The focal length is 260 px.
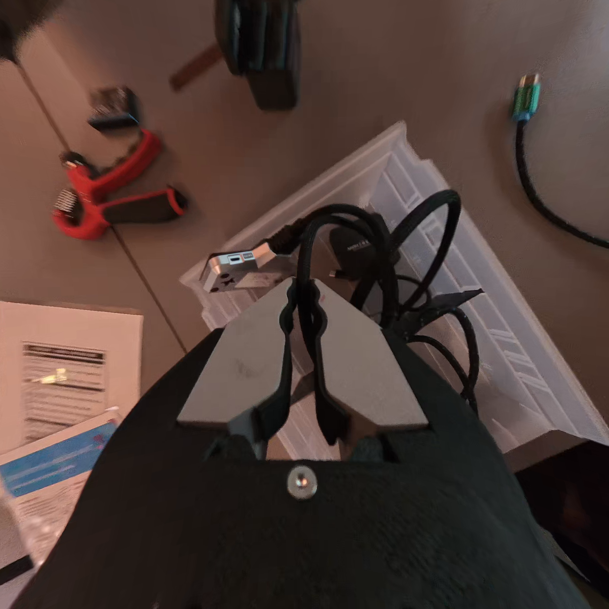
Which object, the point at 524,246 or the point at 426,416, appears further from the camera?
the point at 524,246

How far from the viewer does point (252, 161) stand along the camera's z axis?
1.000ft

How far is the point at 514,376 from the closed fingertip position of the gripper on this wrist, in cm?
22.8

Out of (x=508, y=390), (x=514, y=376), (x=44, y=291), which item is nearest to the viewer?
(x=514, y=376)

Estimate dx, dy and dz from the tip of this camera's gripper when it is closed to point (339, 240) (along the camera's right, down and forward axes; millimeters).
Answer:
(39, -55, 125)

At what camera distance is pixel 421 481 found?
1.97 inches

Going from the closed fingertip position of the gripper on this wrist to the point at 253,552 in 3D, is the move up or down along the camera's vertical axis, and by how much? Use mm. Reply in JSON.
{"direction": "down", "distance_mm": 55}

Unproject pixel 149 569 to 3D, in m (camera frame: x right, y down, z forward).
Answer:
(-0.024, 0.041, 0.040)

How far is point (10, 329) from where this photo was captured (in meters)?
0.351

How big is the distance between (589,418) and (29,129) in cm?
66.3

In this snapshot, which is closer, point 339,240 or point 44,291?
point 339,240

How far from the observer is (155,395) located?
0.071 m

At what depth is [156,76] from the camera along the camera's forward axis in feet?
1.023

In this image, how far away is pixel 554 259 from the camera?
0.897 ft

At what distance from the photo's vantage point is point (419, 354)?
0.966ft

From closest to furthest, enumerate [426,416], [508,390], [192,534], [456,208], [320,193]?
[192,534] < [426,416] < [456,208] < [320,193] < [508,390]

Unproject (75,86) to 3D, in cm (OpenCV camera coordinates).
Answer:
(-29.0, -27.6, 32.4)

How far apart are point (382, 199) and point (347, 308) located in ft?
0.658

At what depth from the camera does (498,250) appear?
27.9 centimetres

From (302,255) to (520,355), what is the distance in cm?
21.0

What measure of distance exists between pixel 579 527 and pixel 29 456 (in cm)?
84.9

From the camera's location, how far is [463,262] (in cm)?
21.1

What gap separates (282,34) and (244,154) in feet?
0.367

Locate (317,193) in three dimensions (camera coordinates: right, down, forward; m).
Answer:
(0.011, -0.091, 0.210)

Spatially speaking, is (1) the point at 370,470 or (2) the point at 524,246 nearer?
(1) the point at 370,470

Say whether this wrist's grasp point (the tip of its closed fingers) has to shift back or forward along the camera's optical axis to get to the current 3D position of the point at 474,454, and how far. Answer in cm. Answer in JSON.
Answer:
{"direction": "back", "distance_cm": 9.4}

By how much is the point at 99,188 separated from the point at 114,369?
0.744 feet
